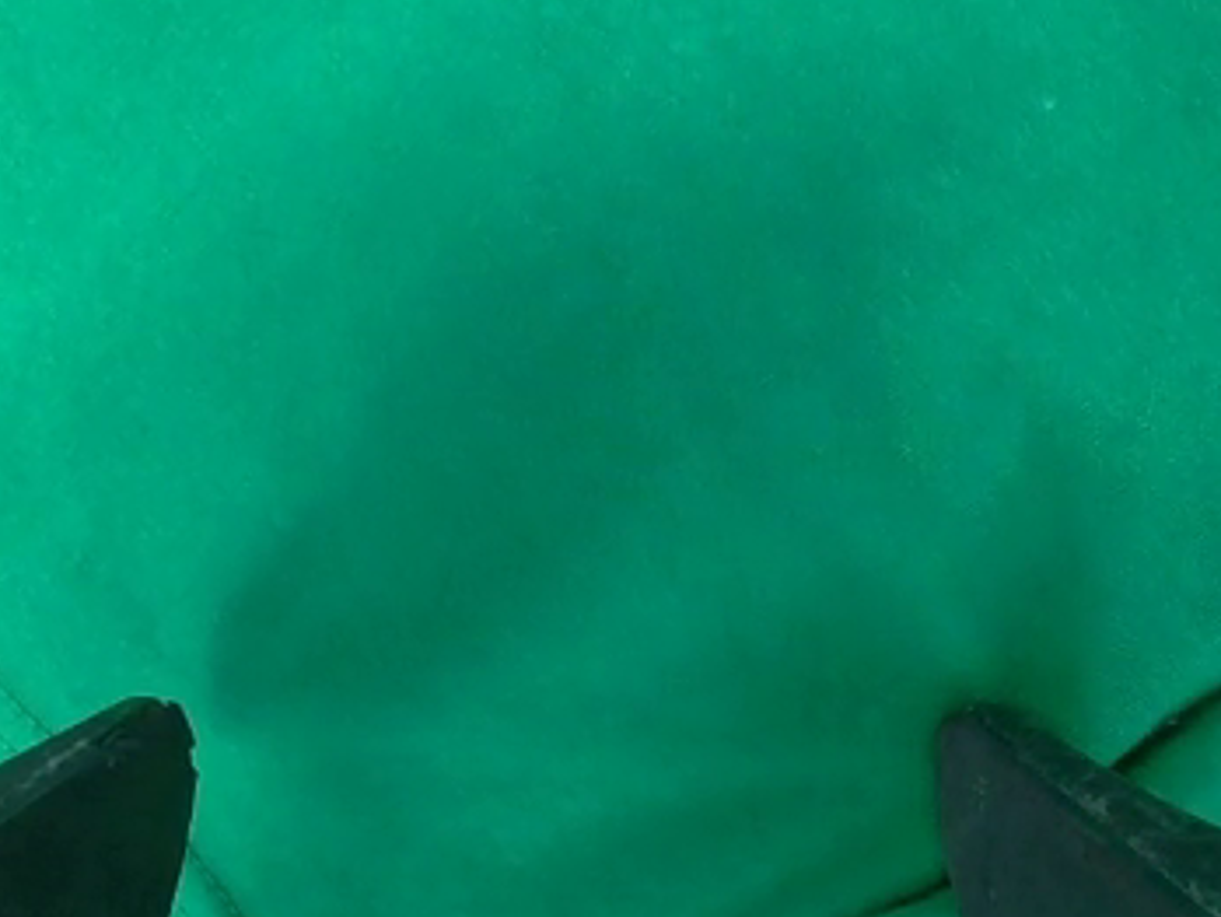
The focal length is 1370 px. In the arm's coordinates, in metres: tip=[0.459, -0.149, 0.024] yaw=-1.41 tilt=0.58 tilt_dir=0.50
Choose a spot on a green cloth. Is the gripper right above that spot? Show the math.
Green cloth: at (572, 274)
Spot straight below the gripper: (577, 698)
Gap right in the picture ~ 0.000 m
Gap up in the picture ~ 0.048 m
Picture right, in the arm's axes = (cos(yaw), sin(yaw)) = (cos(-1.41), sin(-1.41)) = (0.160, -0.987)
Picture up, in the arm's axes = (-sin(yaw), cos(yaw)) = (0.987, 0.160)
Move = gap right * picture right + gap up * picture up = 0.000 * (0.160, -0.987) + 0.048 * (0.987, 0.160) = (0.047, 0.008) m
Target = tip + move = (0.459, -0.149) + (0.047, 0.008) = (0.506, -0.141) m
Length of the move = sqrt(0.047**2 + 0.008**2) = 0.048 m
Lined up (within 0.02 m)? 0.048 >= 0.02, so no
